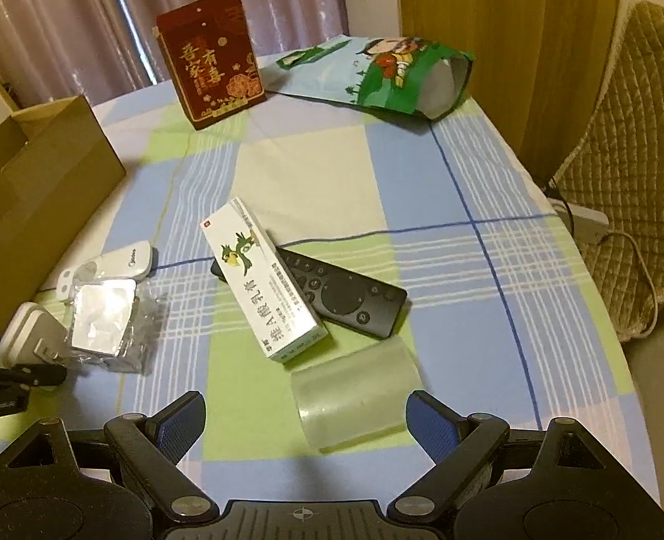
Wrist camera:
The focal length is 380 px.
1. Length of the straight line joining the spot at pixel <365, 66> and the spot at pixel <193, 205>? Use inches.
10.1 inches
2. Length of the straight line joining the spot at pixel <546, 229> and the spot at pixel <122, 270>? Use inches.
15.2 inches
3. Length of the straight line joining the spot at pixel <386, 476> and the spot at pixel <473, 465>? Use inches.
6.3 inches
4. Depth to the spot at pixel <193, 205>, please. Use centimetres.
36.8 centimetres
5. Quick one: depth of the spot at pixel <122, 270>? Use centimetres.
31.3 centimetres
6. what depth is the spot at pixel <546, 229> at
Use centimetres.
30.6 centimetres
